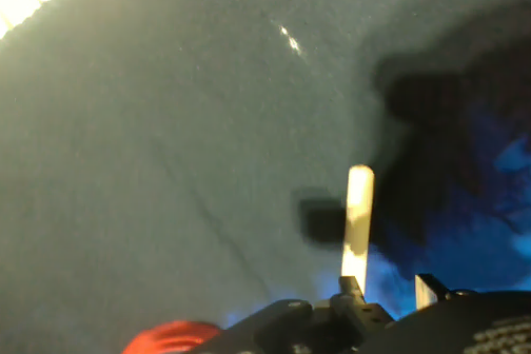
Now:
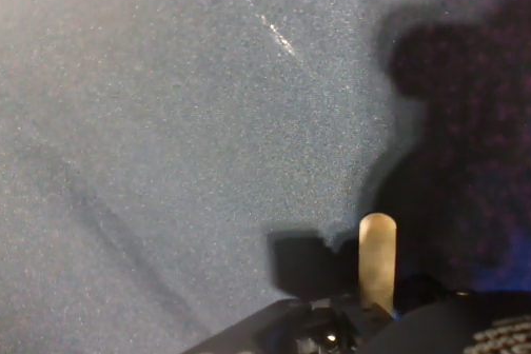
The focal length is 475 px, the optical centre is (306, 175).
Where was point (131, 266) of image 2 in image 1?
[200, 214]
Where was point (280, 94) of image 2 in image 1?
[305, 98]
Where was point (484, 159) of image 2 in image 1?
[435, 141]
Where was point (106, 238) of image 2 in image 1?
[185, 195]
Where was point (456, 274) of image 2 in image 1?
[420, 218]
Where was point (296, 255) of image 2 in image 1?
[313, 206]
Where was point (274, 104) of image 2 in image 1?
[301, 105]
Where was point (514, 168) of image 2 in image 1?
[455, 146]
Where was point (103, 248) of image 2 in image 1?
[182, 202]
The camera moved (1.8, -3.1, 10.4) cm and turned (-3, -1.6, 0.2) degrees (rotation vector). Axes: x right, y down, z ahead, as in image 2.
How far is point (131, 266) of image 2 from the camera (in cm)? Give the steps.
Same point in image 1: (200, 214)
Lens distortion: small
Corrected for the turn = (200, 214) rotated by (3, 1.6, -0.2) degrees = (214, 189)
Disparity in x = 214 - 131 = 83 px
Pixels from centre = 214 - 306 = -92 px
Depth = (focal length · move right - pixels from centre · move ahead) / disparity = (475 · 1.8 - (-92) · 10.4) / 83 = (855 - (-956.8)) / 83 = 1811.8 / 83 = 21.8 cm
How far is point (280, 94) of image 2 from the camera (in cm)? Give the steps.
Same point in image 1: (305, 98)
Lens distortion: small
Corrected for the turn = (305, 98) rotated by (3, 1.6, -0.2) degrees = (318, 72)
Disparity in x = 318 - 280 = 38 px
Pixels from centre = 318 - 306 = 12 px
Depth = (focal length · move right - pixels from centre · move ahead) / disparity = (475 · 1.8 - 12 · 10.4) / 38 = (855 - 124.8) / 38 = 730.2 / 38 = 19.2 cm
